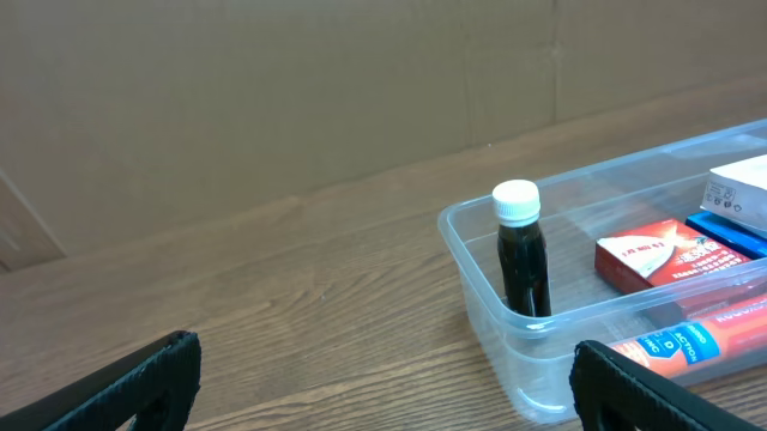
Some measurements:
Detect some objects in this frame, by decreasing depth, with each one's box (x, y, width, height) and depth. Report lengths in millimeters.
red box: [594, 219, 171, 105], 291 mm
white box: [701, 156, 66, 82], 284 mm
blue box: [686, 211, 81, 49], 282 mm
dark bottle white cap: [493, 180, 47, 47], 252 mm
orange tube: [611, 295, 156, 82], 232 mm
clear plastic bin: [439, 120, 328, 303], 206 mm

